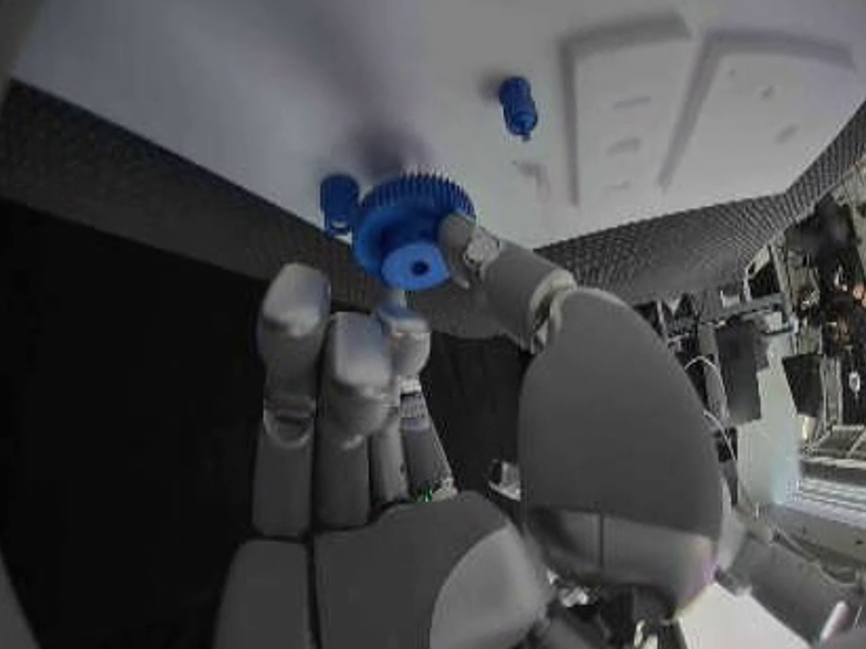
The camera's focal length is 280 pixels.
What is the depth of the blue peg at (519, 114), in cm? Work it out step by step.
Real size ≈ 2.3 cm
Endpoints: (510, 76), (526, 139)
Apparent size = √((526 - 510)² + (139 - 76)²) = 65 px
Depth = focal length · real size / apparent size = 280 · 2.3 / 65 = 9.9 cm
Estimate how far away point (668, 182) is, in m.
0.156
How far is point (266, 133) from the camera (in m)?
0.097
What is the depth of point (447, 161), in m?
0.139
